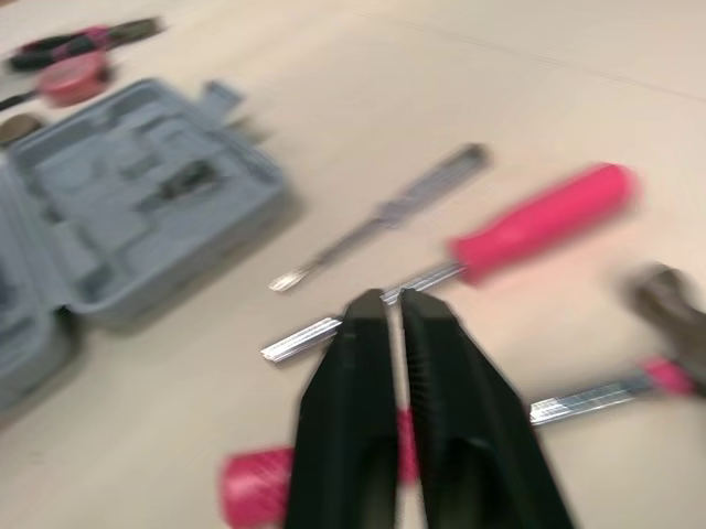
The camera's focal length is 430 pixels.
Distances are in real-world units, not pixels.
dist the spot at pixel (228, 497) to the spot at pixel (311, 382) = 88 mm
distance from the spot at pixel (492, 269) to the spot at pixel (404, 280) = 36 mm
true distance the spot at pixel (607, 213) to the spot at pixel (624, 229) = 9 mm
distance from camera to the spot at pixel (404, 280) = 185 mm
